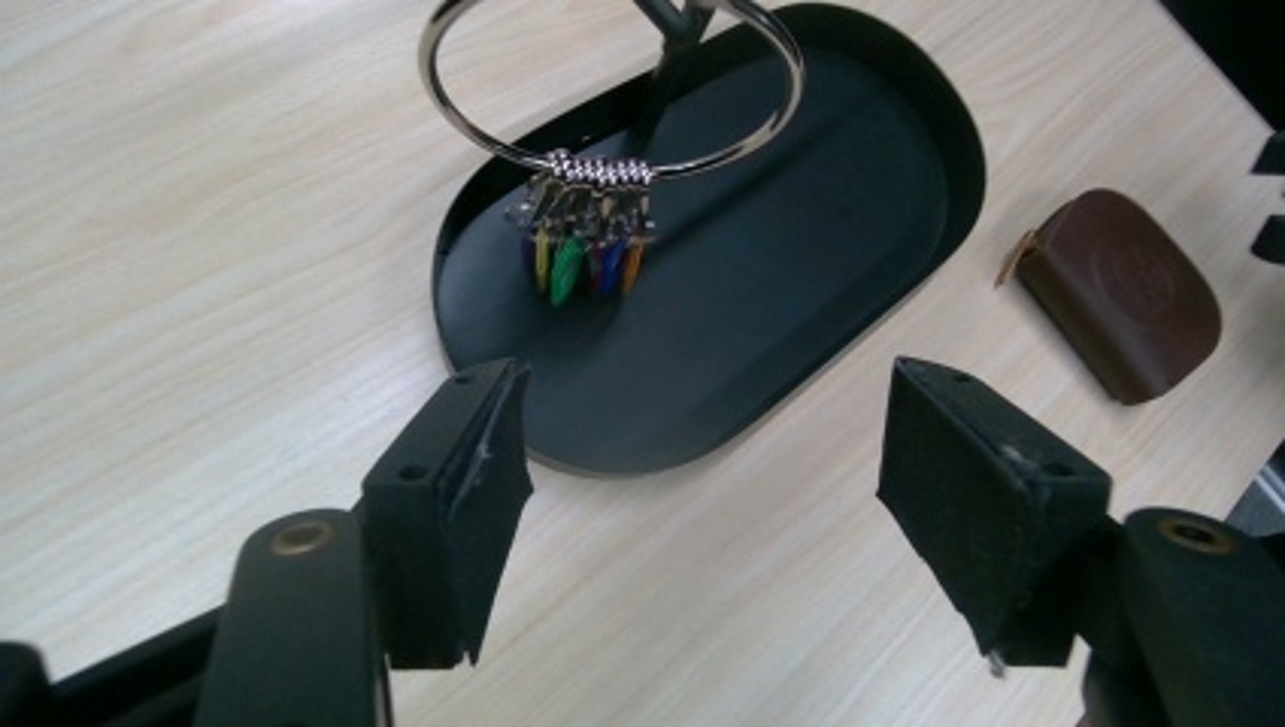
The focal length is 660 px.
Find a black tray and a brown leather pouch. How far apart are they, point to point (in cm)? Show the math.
Black tray: pixel (804, 234), depth ≈ 33.0 cm
Brown leather pouch: pixel (1113, 280), depth ≈ 33.5 cm
Difference across the image ≈ 16.2 cm
Depth difference = 33.5 − 33.0 = 0.5 cm
Straight-line distance = √(difference across the image² + depth difference²) = √(16.2² + 0.5²) = 16.2 cm
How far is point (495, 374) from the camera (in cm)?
9.6
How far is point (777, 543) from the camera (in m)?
0.286
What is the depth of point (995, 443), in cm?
7.6
